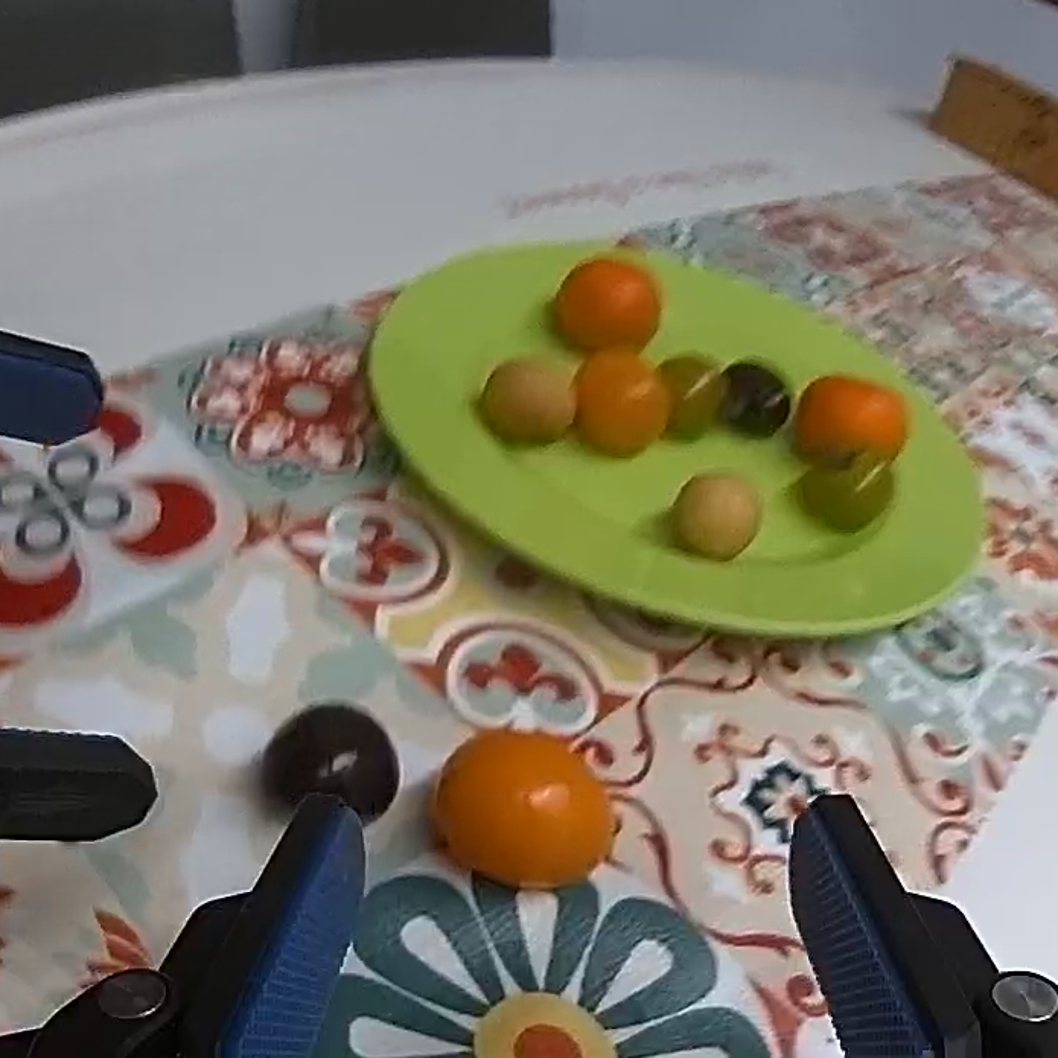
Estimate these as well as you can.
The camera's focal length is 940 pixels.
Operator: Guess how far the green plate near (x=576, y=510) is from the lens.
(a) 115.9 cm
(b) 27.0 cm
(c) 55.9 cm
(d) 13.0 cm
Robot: (b) 27.0 cm
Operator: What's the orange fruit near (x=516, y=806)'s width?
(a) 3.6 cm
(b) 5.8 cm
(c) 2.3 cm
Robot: (a) 3.6 cm
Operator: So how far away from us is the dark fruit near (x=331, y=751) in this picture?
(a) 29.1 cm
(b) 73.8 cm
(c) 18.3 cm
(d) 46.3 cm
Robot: (c) 18.3 cm
